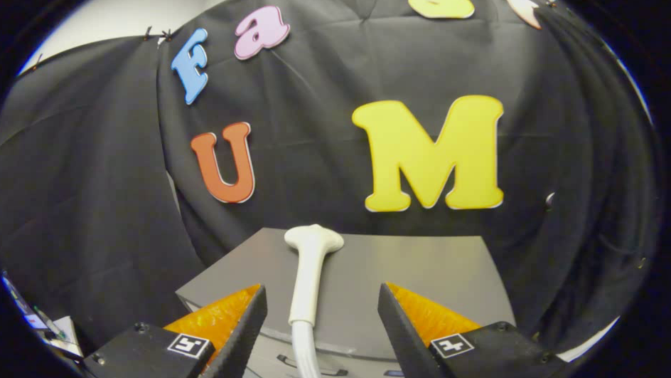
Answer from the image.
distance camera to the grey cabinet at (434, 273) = 29.9 centimetres
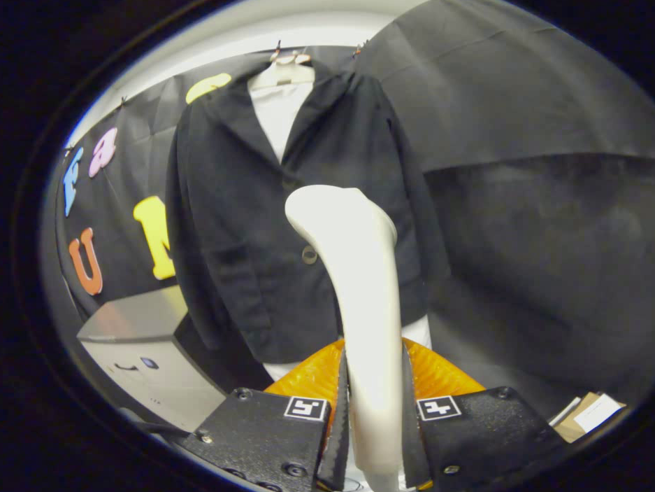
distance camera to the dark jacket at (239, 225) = 32.4 centimetres
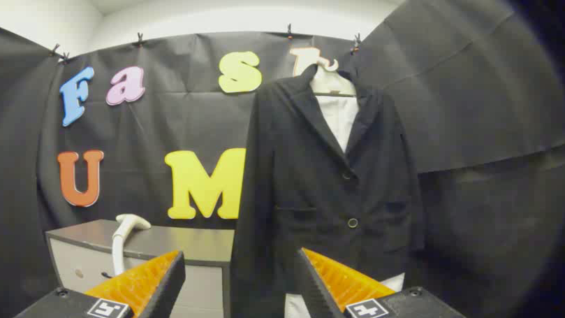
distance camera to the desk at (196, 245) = 51.3 centimetres
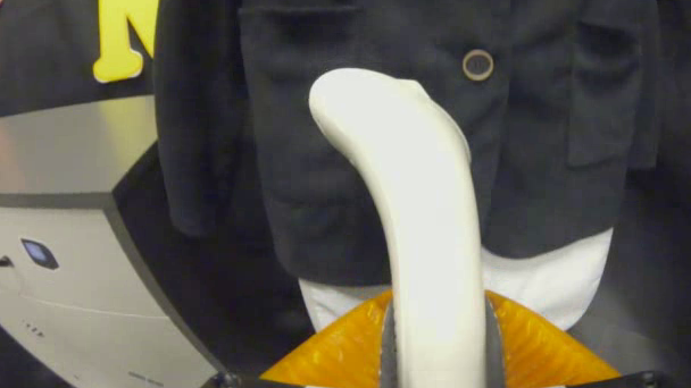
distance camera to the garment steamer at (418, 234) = 11.2 centimetres
